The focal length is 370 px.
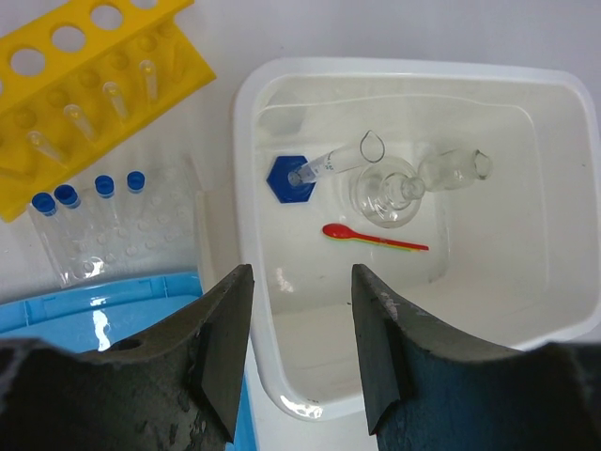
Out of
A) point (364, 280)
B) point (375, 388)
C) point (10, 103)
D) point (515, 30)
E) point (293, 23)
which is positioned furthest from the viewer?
point (515, 30)

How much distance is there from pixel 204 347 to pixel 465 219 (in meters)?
0.44

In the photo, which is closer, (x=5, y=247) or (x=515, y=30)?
(x=5, y=247)

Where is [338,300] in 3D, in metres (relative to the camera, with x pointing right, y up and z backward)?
(0.038, -0.088, -0.429)

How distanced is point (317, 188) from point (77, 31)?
25.8 cm

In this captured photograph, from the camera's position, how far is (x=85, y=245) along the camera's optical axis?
1.073 ft

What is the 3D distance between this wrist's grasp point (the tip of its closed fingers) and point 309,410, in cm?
12.3

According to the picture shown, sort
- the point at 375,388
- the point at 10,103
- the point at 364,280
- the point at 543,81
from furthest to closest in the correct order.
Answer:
the point at 543,81 > the point at 10,103 > the point at 364,280 > the point at 375,388

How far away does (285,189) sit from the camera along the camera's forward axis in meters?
0.40

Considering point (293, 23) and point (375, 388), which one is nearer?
point (375, 388)

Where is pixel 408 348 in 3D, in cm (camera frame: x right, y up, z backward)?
(2.0, -2.4, -7.1)

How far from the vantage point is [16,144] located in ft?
1.02

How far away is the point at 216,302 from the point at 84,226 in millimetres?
287

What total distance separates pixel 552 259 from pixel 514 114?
0.494ft

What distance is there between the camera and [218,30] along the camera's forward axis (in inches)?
15.11

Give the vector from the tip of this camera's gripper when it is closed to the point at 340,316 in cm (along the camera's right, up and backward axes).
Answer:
(4.0, -8.3, -26.0)

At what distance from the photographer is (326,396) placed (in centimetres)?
23.7

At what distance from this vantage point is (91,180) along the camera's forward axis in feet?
1.13

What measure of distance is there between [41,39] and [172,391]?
0.30m

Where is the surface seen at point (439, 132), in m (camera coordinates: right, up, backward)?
(0.158, 0.108, -0.431)

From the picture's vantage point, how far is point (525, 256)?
38.9 centimetres

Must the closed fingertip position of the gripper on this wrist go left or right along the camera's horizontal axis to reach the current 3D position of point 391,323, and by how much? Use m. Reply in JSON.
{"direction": "right", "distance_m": 0.023}

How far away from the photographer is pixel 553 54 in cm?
56.1

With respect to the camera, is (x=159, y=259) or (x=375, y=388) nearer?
(x=375, y=388)

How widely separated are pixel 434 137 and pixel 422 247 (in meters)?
0.14

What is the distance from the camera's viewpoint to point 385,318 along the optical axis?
0.09 m

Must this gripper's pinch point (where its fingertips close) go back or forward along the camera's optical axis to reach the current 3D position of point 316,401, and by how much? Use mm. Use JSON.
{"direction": "forward", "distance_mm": 81}
